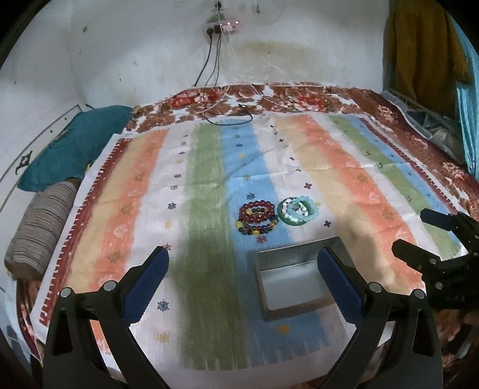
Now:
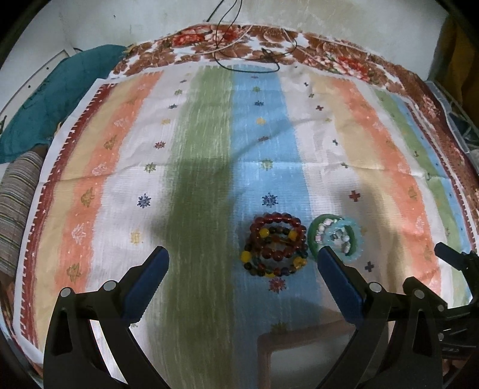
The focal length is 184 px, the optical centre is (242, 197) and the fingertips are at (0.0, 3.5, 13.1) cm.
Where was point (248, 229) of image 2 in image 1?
[239, 211]
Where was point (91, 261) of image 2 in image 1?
[131, 245]
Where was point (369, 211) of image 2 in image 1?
[321, 192]
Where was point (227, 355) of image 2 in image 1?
[235, 288]
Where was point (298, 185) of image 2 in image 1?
[268, 185]
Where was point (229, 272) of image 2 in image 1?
[230, 234]
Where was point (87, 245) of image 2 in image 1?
[128, 236]
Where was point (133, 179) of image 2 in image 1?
[162, 194]
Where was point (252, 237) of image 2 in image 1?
[242, 214]
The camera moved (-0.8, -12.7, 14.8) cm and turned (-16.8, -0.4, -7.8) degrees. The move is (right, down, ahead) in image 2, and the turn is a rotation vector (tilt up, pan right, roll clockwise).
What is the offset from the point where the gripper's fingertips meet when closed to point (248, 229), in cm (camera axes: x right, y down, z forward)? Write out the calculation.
In image 1: (239, 211)
Lens distortion: small
Without the rotation = (239, 211) rotated by (16.8, 0.4, 7.8) degrees = (242, 156)
Parallax in y = 156 − 229 = -73 px
Pixels from centre = 156 − 197 = -41 px
Depth = (focal length × move down − pixels from centre × move ahead) ÷ parallax = (184 × (-12.7) − (-41) × 14.8) ÷ (-73) = (-2336.8 − (-606.8)) ÷ (-73) = -1730 ÷ (-73) = 23.7 cm
Right of the camera = (x − centre x) × depth ÷ focal length = (248 − 242) × 23.7 ÷ 184 = 0.8 cm
Down from the camera = (y − centre y) × depth ÷ focal length = (229 − 197) × 23.7 ÷ 184 = 4.1 cm
Offset = (right, down, depth) − fingertips = (0.8, 4.1, 23.7) − (0.0, 3.5, 13.1) = (0.8, 0.6, 10.6) cm
Between the fingers? no
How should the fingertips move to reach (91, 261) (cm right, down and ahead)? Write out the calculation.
In image 1: (131, 245)
Lens distortion: too large to triangulate
Estimated depth ≈ 19.4 cm
Right of the camera ≈ -22.7 cm
Down from the camera ≈ 9.6 cm
Offset = (right, down, depth) − fingertips = (-22.7, 9.6, 19.4) − (0.0, 3.5, 13.1) = (-22.7, 6.1, 6.3) cm
Between the fingers? no
